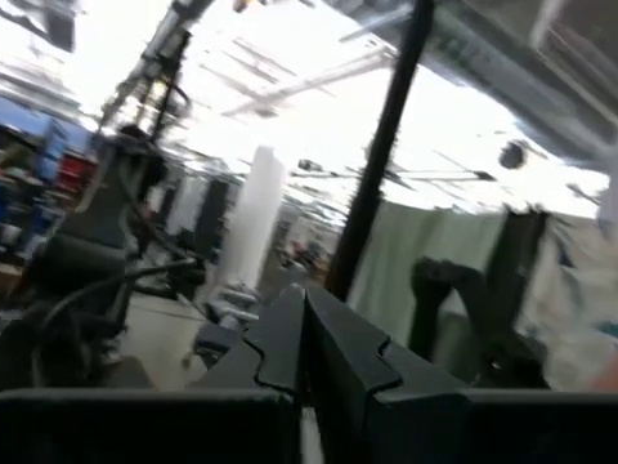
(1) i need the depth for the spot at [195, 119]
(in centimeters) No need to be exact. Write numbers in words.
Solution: Four hundred sixty-six centimetres.
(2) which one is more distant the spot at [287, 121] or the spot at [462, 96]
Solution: The spot at [287, 121].
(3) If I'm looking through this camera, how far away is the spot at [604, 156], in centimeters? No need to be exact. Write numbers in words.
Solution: Three hundred thirty-five centimetres.
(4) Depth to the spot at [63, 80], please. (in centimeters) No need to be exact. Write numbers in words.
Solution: Four hundred twenty-nine centimetres.
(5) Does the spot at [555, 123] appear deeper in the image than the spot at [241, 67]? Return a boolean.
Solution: False
